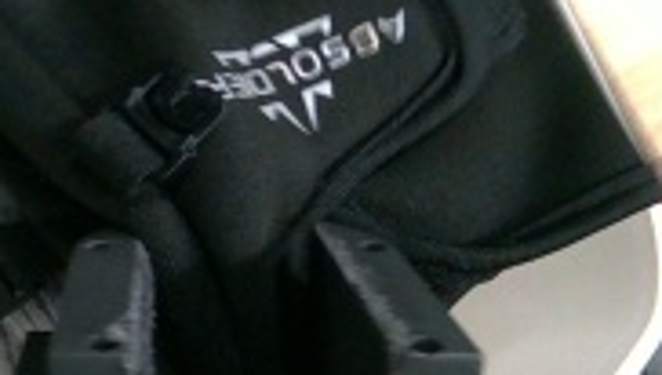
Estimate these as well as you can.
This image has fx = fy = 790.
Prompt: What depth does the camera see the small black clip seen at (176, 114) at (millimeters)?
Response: approx. 97 mm

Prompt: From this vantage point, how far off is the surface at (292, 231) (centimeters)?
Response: approx. 10.4 cm

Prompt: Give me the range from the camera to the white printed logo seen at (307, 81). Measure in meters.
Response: approx. 0.113 m

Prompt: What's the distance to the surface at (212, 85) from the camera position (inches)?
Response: approx. 3.9 in

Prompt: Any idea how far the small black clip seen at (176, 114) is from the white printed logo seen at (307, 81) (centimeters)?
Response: approx. 2.3 cm

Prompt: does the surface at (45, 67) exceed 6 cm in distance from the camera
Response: yes

